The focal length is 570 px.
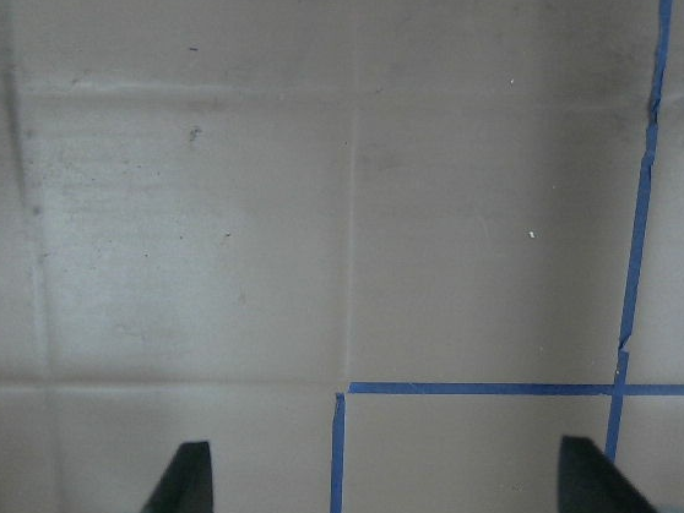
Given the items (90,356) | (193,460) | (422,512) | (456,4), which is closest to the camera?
(193,460)

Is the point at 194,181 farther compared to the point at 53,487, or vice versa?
the point at 53,487

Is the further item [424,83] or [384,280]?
[384,280]

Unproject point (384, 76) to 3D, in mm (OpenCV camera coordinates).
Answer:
(32, -137, 431)

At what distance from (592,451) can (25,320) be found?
45.7 cm

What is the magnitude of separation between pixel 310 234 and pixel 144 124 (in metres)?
0.15

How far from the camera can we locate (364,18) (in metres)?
0.42

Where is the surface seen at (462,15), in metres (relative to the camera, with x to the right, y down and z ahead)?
(0.090, -0.180, 0.423)

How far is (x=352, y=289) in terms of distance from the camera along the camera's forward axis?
0.47 m

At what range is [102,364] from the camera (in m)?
0.47

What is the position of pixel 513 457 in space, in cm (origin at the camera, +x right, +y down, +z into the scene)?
(15.0, 17.6, 50.3)

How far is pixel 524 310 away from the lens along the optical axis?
473mm

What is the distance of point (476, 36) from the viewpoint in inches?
16.79

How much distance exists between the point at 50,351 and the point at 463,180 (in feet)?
1.20

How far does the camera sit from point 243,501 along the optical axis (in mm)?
504

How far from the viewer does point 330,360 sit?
47.8 cm

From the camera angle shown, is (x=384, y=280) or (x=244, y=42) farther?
(x=384, y=280)

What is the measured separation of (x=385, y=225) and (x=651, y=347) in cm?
25.0

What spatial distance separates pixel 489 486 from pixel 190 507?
0.44 meters

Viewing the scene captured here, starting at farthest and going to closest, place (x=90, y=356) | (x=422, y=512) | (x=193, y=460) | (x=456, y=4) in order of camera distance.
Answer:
(x=422, y=512) > (x=90, y=356) > (x=456, y=4) > (x=193, y=460)

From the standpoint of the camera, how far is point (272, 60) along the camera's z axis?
0.43m

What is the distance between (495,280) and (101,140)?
331 millimetres

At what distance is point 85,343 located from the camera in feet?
1.54
